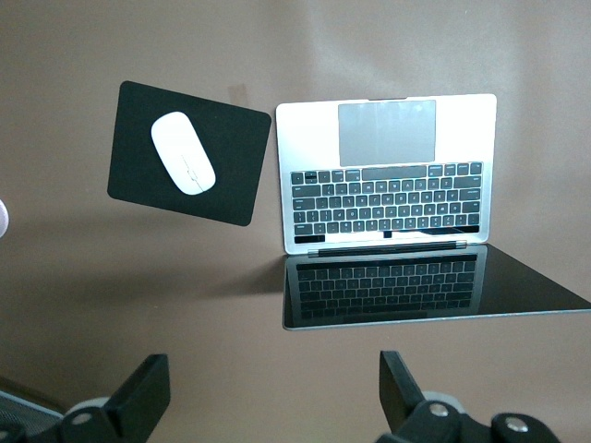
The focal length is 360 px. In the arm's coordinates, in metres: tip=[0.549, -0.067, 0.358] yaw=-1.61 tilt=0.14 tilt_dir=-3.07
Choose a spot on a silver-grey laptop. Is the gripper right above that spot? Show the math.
Silver-grey laptop: at (382, 175)
Spot straight below the gripper: (287, 213)
Error right in the picture ≈ 0.136 m
Error up in the picture ≈ 0.050 m
Picture right, in the arm's axes = (cos(yaw), sin(yaw)) = (cos(-1.61), sin(-1.61)) = (-0.039, -0.999)
Picture up, in the arm's axes = (-sin(yaw), cos(yaw)) = (0.999, -0.039)
Move = error right × picture right + error up × picture up = 0.136 × (-0.039, -0.999) + 0.050 × (0.999, -0.039) = (0.045, -0.138) m
New position = tip + move = (0.549, -0.067) + (0.045, -0.138) = (0.594, -0.205) m
Distance to move = √(0.045² + (-0.138)²) = 0.145 m
Lined up (within 0.02 m)? 0.145 ≥ 0.02, so no
